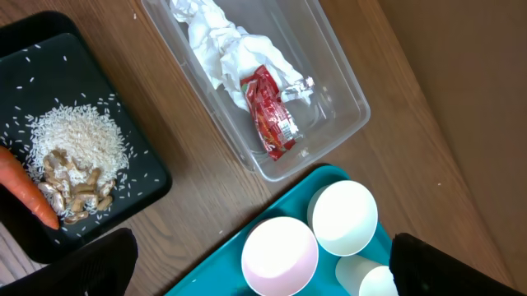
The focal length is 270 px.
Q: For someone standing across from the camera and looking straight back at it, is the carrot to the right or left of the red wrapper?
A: right
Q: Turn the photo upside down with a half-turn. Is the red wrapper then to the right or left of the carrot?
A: left
